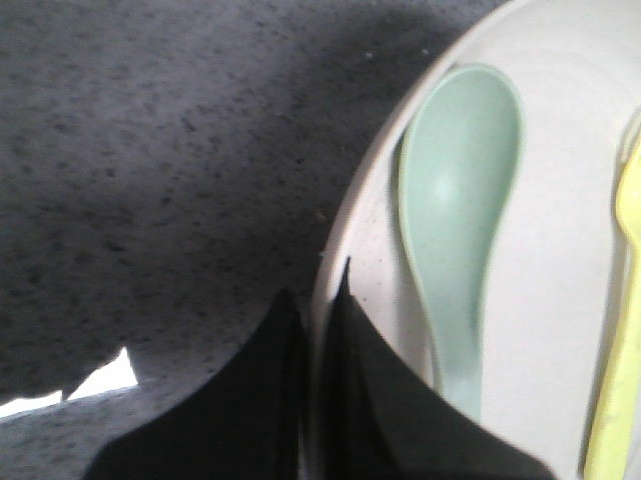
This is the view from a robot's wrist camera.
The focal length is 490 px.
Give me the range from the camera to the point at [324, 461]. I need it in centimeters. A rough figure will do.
10
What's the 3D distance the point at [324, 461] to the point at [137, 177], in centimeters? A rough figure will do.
11
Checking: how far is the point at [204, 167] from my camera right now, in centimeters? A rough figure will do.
18
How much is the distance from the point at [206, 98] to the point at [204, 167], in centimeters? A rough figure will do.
3
